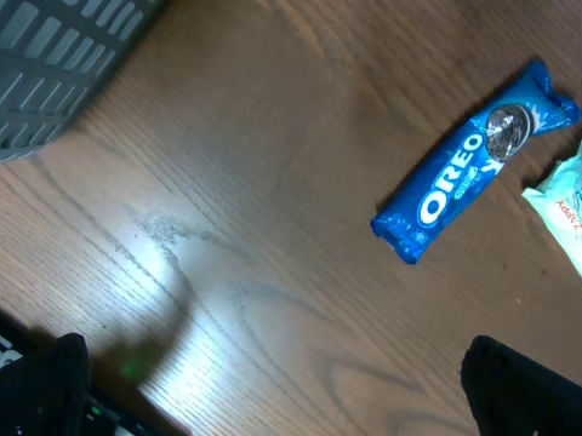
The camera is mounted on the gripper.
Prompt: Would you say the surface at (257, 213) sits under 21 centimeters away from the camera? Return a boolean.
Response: false

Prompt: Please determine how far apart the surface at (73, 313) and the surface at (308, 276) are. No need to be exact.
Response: Roughly 23 centimeters in a straight line.

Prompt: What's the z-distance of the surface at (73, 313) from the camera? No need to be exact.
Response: 38 centimeters or so.

